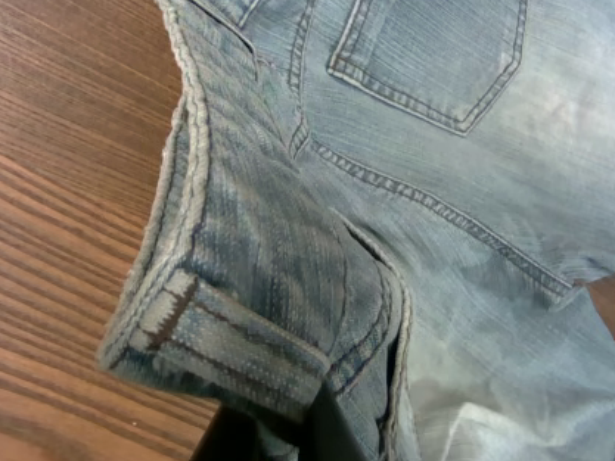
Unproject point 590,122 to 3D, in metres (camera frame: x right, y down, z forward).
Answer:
(0.191, -0.073, 0.330)

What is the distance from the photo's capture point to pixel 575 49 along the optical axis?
31.4 centimetres

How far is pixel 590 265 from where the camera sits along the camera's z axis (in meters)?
0.37

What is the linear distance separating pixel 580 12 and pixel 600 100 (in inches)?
2.38

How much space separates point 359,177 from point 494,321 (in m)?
0.15

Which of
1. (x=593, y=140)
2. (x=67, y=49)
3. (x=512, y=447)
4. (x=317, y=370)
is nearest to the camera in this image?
(x=317, y=370)

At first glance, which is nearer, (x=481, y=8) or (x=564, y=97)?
(x=481, y=8)

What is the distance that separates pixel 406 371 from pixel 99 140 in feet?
0.76

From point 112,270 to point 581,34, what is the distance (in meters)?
0.32

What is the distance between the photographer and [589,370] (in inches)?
15.16

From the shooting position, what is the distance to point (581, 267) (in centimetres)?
36.4

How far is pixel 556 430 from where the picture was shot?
0.38 m

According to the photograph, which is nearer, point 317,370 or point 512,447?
point 317,370

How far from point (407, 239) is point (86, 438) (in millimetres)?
212

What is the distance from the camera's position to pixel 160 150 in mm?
236

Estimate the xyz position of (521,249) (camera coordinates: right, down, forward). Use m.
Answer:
(0.147, 0.013, 0.337)

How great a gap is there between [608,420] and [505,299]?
6.54 inches

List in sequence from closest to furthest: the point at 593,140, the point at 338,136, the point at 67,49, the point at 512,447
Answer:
the point at 67,49 < the point at 338,136 < the point at 593,140 < the point at 512,447

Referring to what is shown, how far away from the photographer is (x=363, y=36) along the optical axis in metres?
0.26

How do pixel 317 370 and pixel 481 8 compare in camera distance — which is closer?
pixel 317 370

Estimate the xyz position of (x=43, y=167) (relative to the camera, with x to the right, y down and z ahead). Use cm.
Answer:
(-12.3, -3.0, 21.7)

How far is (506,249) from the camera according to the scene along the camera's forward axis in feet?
1.09

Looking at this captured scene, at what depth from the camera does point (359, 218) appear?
0.920 feet
